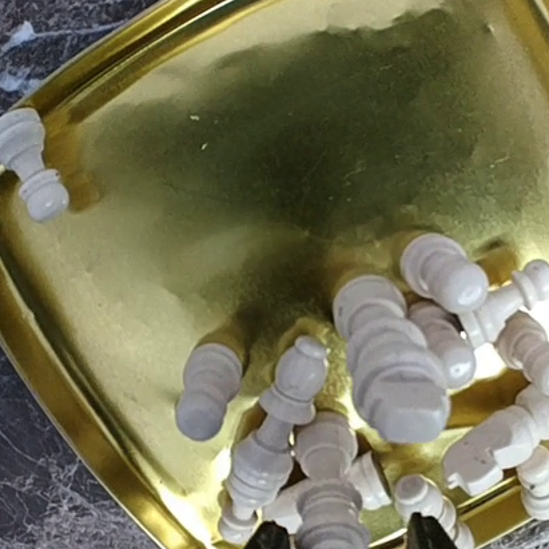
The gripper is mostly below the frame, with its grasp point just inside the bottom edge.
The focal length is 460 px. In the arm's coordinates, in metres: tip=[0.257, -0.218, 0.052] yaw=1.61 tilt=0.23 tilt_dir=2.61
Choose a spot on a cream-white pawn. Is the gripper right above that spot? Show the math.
Cream-white pawn: at (16, 134)
Where the gripper would land: (349, 538)
Gap right in the image ≈ -0.073 m
Gap up in the image ≈ 0.093 m
Image right, in the arm's axes = (cos(yaw), sin(yaw)) = (cos(1.61), sin(1.61)) = (-0.039, 0.999)
Image up, in the arm's axes = (-sin(yaw), cos(yaw)) = (-0.999, -0.039)
Move = gap right * image right + gap up * image up = -0.073 * (-0.039, 0.999) + 0.093 * (-0.999, -0.039) = (-0.090, -0.077) m
Goal = tip + move = (0.257, -0.218) + (-0.090, -0.077) = (0.167, -0.295) m
Distance to move = sqrt((-0.090)^2 + (-0.077)^2) = 0.118 m
Lined up (within 0.02 m)? 0.118 >= 0.02, so no
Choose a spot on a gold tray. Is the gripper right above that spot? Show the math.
Gold tray: at (250, 146)
Where the gripper would land: (349, 538)
Gap right in the image ≈ -0.018 m
Gap up in the image ≈ 0.085 m
Image right, in the arm's axes = (cos(yaw), sin(yaw)) = (cos(1.61), sin(1.61)) = (-0.039, 0.999)
Image up, in the arm's axes = (-sin(yaw), cos(yaw)) = (-0.999, -0.039)
Move = gap right * image right + gap up * image up = -0.018 * (-0.039, 0.999) + 0.085 * (-0.999, -0.039) = (-0.084, -0.021) m
Goal = tip + move = (0.257, -0.218) + (-0.084, -0.021) = (0.173, -0.239) m
Distance to move = sqrt((-0.084)^2 + (-0.021)^2) = 0.087 m
Lined up (within 0.02 m)? 0.087 >= 0.02, so no
